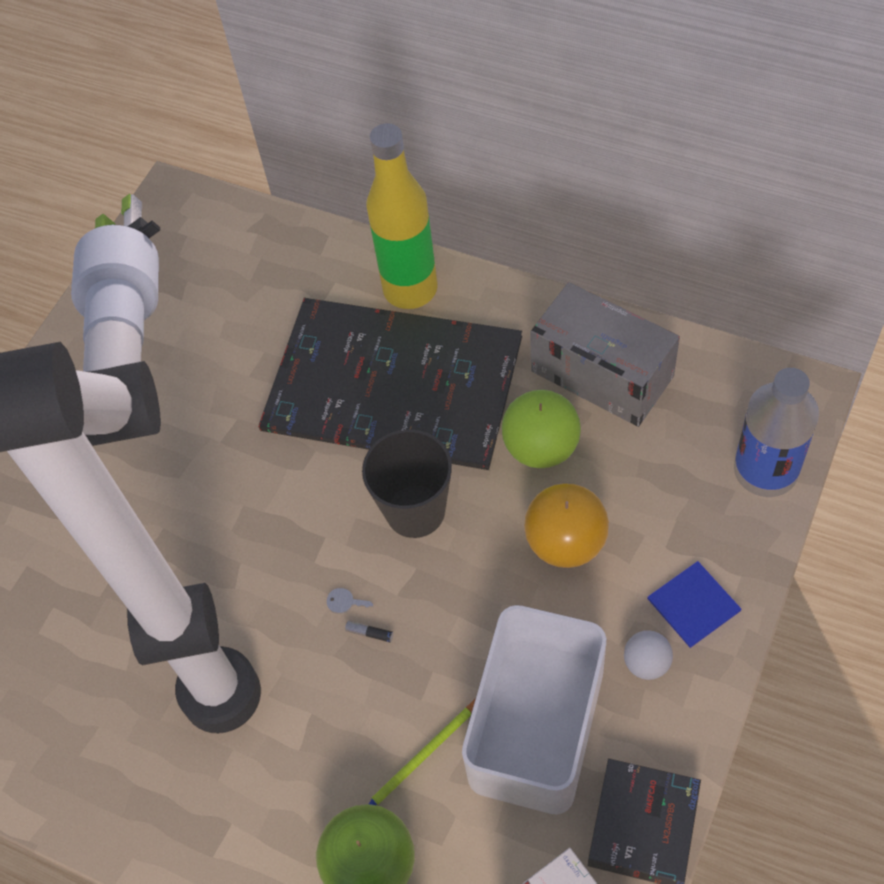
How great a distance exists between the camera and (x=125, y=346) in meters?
0.962

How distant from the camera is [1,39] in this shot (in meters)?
2.972

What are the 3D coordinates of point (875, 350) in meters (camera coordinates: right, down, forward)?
(0.802, -0.169, 2.365)

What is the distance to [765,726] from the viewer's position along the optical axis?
2.030 m

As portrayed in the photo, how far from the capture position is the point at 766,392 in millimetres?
1131

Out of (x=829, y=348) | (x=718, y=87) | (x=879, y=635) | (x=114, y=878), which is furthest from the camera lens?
(x=879, y=635)

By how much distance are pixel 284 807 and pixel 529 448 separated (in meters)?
0.393

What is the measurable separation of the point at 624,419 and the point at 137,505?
493 millimetres

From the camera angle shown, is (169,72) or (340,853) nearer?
(340,853)

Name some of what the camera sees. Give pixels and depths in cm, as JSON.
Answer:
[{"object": "box", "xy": [604, 354], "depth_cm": 123.3}, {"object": "bottle", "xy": [776, 434], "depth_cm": 113.0}]

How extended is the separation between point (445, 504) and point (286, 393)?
0.224m

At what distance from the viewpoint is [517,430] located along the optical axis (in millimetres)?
1212

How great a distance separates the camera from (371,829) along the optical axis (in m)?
1.023

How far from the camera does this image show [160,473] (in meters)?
1.289

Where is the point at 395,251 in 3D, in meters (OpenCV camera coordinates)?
(-0.047, -0.191, 1.284)

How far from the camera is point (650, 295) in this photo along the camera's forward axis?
165.9 cm

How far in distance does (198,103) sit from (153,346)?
160.1cm

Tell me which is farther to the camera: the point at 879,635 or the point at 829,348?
the point at 879,635
